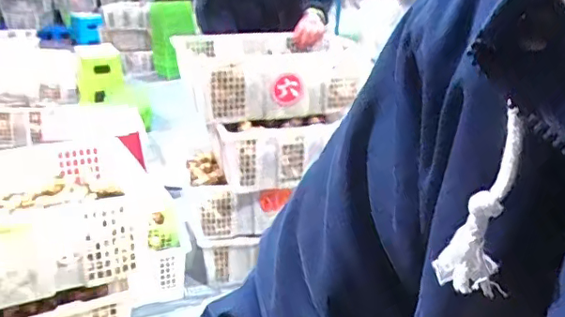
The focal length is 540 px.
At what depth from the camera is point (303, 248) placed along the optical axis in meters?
0.300

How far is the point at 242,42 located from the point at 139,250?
2.073ft

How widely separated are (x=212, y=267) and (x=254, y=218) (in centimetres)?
18.4

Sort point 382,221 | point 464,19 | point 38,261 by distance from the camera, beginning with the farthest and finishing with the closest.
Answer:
point 38,261, point 382,221, point 464,19

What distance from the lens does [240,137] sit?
4.370ft

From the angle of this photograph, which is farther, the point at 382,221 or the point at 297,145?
the point at 297,145

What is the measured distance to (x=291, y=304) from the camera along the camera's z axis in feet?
1.018

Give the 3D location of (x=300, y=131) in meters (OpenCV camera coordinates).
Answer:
(0.046, -0.067, 1.357)

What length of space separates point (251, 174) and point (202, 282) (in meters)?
0.408

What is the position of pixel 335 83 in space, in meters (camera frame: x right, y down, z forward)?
(0.136, -0.191, 1.391)

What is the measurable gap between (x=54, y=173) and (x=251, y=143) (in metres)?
0.454

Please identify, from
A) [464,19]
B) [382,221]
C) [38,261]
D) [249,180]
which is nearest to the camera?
[464,19]

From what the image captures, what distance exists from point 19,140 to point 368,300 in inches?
71.91

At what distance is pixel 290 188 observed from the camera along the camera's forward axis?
146.3cm

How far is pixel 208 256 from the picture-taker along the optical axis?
1494mm

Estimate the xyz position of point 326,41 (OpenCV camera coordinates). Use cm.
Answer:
(12.9, -34.7, 161.1)

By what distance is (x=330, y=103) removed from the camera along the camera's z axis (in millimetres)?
1376

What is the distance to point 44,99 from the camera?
2.106 meters

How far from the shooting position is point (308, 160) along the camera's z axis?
1.369m

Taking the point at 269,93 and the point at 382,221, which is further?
the point at 269,93

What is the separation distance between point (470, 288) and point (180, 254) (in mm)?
1347

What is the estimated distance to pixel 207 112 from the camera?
2.074 metres
